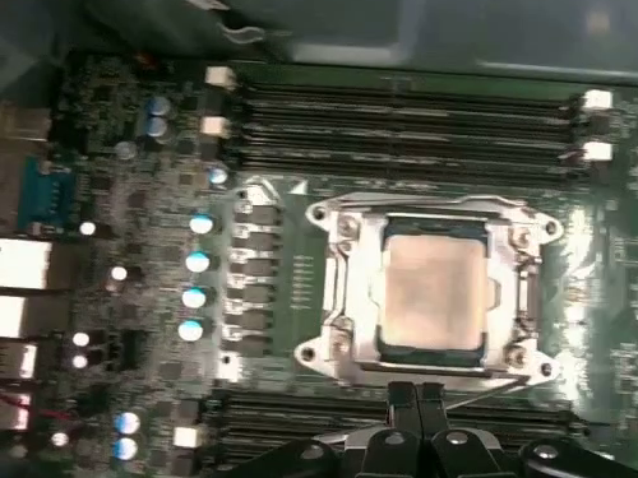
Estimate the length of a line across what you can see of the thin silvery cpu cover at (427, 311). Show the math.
True span ≈ 6.9 cm
Edges: (426, 373), (431, 197)
Span in pixels = sqrt((431 - 426)^2 + (373 - 197)^2) = 176 px
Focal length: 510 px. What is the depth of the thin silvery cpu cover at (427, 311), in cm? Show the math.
Depth = focal length * true span / span in pixels = 510 * 6.9 / 176 = 20.0 cm
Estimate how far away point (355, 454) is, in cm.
11.1
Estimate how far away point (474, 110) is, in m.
0.210
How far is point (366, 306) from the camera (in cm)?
19.5
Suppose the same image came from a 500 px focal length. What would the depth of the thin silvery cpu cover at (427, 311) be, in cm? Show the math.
Depth = focal length * true span / span in pixels = 500 * 6.9 / 176 = 19.6 cm
